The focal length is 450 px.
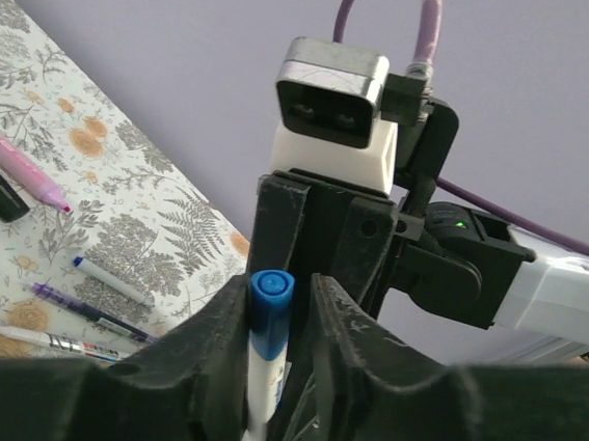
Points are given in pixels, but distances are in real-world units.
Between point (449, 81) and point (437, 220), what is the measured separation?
12.97 inches

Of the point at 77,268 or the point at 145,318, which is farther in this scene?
the point at 145,318

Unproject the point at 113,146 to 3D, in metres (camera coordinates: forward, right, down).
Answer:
(0.537, -0.218, -0.089)

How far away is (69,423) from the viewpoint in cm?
3.3

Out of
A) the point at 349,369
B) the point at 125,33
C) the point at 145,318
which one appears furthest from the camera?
the point at 125,33

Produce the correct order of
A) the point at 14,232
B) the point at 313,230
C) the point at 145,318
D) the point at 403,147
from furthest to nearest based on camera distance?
the point at 145,318, the point at 14,232, the point at 403,147, the point at 313,230

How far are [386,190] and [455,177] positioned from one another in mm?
421

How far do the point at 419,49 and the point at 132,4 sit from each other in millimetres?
491

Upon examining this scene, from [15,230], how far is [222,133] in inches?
12.34

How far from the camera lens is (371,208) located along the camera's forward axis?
18.9 cm

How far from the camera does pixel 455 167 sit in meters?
0.589

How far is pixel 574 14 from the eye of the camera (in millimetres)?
505

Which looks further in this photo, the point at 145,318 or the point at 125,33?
the point at 125,33

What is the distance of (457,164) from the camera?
587 mm

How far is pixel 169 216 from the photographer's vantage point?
54.1cm

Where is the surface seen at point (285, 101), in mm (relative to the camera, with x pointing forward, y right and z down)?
(189, -4, -50)

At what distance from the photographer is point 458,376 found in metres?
0.034

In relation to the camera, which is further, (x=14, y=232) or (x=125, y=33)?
(x=125, y=33)

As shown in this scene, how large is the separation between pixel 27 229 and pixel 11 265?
0.139 feet

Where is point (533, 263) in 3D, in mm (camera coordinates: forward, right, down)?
(267, 144, 26)

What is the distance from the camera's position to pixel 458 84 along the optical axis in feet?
1.810

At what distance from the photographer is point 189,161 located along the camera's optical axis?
63.9 cm
